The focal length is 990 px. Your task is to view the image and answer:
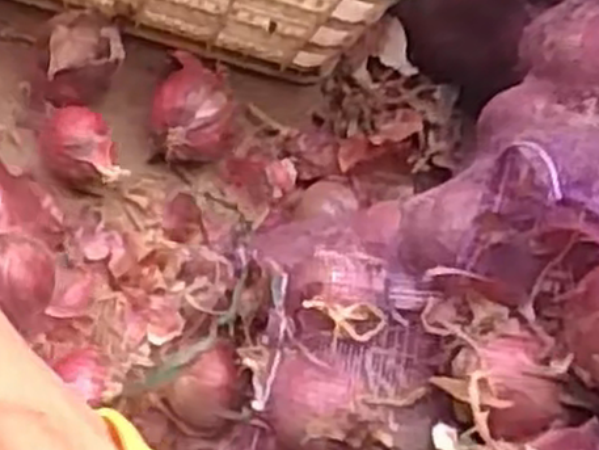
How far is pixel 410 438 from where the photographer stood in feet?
2.49

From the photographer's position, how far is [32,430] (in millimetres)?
253

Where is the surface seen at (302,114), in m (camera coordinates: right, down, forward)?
(0.000, -0.118, 1.070)

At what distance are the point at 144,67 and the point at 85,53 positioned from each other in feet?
0.40

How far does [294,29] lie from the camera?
95.3 cm

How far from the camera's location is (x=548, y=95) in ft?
2.55

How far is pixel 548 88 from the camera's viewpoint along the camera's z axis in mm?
782

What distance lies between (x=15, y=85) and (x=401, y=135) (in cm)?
40.2

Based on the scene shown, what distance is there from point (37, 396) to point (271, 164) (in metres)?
0.77

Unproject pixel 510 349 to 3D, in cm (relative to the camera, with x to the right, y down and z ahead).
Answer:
(13.3, 8.0, 70.6)

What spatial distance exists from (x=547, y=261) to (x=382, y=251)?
0.16m

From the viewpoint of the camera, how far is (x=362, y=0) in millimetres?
853

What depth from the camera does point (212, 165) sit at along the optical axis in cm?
103.8

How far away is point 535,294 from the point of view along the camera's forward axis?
72.3cm

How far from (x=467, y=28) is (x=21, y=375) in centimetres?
81.6

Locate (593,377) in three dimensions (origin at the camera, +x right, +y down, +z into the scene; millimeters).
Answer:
(173, 91, 669)

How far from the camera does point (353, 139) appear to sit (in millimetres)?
1044

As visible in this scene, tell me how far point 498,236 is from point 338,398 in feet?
0.53
